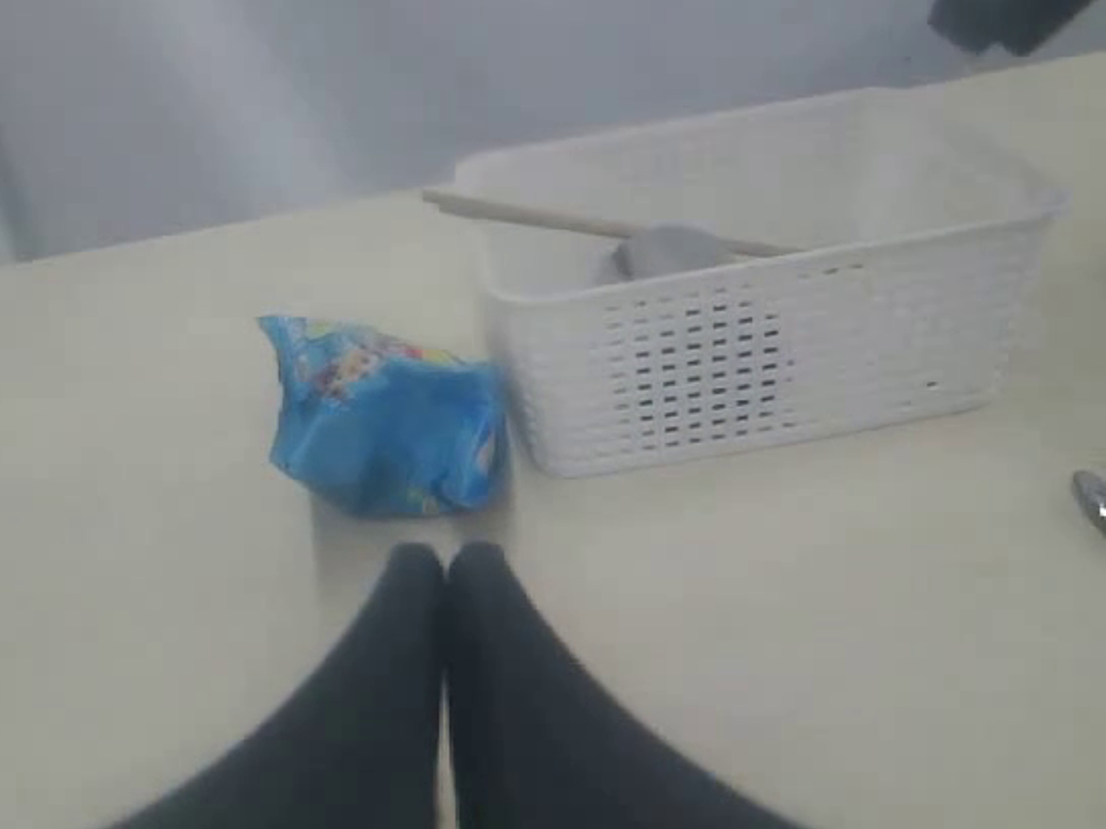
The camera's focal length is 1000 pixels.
1. Not the length, the width: how wide is the basket? [inches] Tell me briefly.
My estimate is 8.2 inches.
2. Could you estimate how far the bag is from the camera? [inches] Tell me briefly.
Estimated at 14.6 inches.
